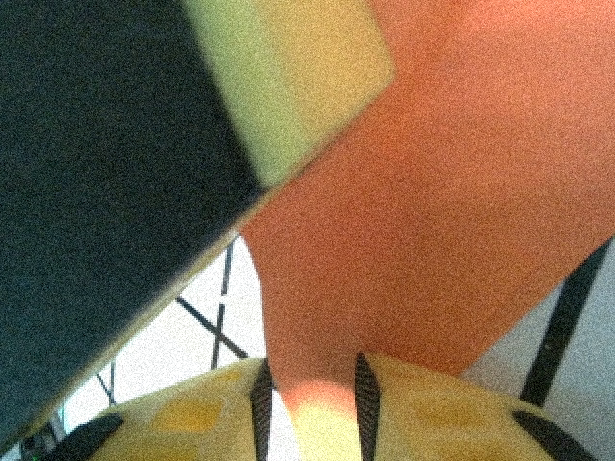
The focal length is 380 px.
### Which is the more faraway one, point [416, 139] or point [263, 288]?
point [263, 288]

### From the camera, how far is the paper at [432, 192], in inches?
3.3 inches

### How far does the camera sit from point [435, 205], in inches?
3.2 inches

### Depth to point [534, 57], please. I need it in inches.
2.7 inches

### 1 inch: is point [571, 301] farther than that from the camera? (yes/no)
yes

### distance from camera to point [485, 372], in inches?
3.1 inches

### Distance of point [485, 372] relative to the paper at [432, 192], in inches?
1.5 inches

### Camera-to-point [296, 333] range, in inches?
4.5 inches

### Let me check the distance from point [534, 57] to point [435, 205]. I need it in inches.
1.3 inches

